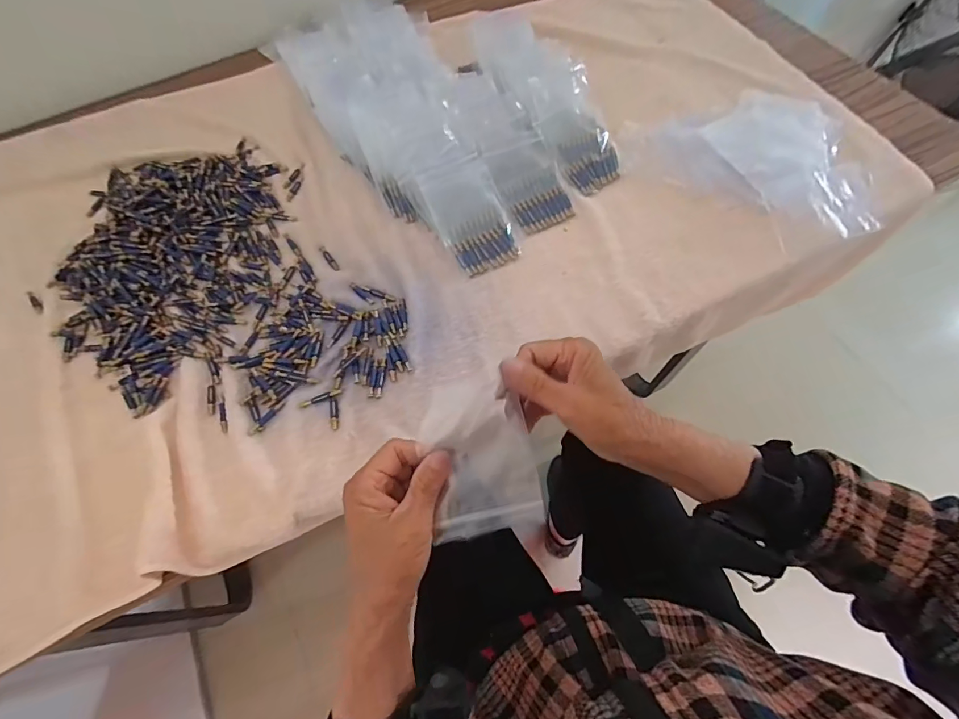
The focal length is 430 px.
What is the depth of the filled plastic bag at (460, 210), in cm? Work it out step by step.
Endpoints: (429, 147), (489, 270)
Actual span ≈ 14.8 cm
Span in pixels = √((489 - 429)² + (270 - 147)²) = 137 px
Depth = focal length × actual span / span in pixels = 430 × 14.8 / 137 = 46.5 cm
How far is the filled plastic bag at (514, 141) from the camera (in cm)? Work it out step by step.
Endpoints: (472, 70), (549, 227)
Actual span ≈ 20.0 cm
Span in pixels = √((549 - 472)² + (227 - 70)²) = 175 px
Depth = focal length × actual span / span in pixels = 430 × 20.0 / 175 = 49.1 cm
